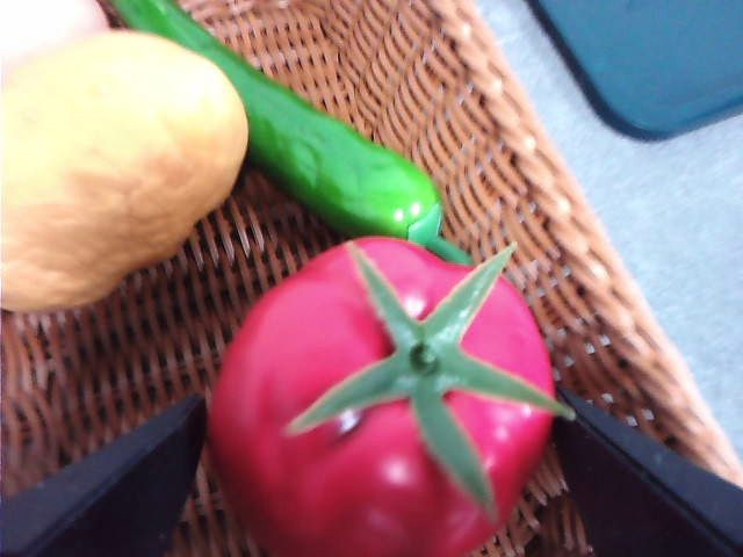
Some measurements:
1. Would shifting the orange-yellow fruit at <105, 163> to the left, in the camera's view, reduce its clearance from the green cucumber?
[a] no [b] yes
[a] no
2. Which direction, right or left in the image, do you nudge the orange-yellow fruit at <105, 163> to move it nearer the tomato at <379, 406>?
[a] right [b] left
[a] right
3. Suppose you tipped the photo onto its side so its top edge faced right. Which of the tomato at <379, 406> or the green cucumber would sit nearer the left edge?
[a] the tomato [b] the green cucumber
[a] the tomato
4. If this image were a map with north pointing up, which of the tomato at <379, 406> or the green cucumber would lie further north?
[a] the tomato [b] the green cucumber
[b] the green cucumber
